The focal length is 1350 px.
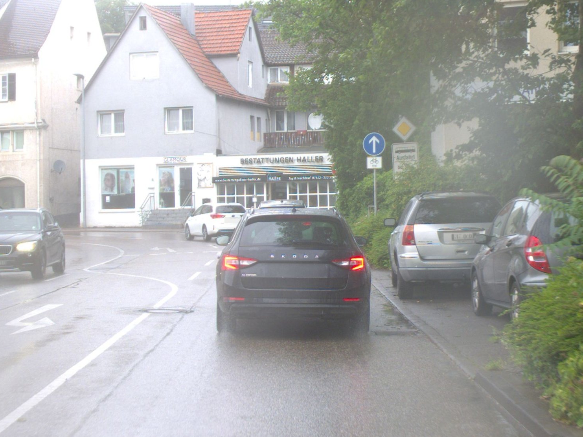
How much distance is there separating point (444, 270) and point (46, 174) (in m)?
54.5

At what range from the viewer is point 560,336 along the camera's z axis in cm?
970

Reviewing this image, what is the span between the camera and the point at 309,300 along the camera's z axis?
47.1 feet

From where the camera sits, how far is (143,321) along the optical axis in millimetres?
17167

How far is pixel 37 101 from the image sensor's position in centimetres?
7262

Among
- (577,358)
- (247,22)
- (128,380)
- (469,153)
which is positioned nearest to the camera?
(577,358)

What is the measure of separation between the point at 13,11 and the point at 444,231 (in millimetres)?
59163

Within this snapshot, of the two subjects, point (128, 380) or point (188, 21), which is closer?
point (128, 380)

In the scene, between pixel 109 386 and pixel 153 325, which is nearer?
pixel 109 386

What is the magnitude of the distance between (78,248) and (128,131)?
39.3 meters

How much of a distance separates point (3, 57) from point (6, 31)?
242 centimetres

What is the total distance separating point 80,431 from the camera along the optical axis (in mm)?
9006

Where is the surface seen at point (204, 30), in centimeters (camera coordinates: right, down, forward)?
(-480, -1033, 7445)

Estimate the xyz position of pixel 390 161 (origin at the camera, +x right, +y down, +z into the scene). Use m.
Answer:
(2.57, -1.48, 35.20)

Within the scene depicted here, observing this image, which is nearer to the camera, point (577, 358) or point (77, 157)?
point (577, 358)

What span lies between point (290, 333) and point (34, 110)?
5983cm

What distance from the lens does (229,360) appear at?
1331 centimetres

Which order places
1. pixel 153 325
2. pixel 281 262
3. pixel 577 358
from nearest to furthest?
pixel 577 358 < pixel 281 262 < pixel 153 325

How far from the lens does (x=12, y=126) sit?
7351cm

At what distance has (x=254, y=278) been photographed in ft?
47.1

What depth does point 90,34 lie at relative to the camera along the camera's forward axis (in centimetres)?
7766

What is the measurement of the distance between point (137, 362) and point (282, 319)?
210 centimetres

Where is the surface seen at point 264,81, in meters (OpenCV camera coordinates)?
(-1.52, -7.69, 75.93)
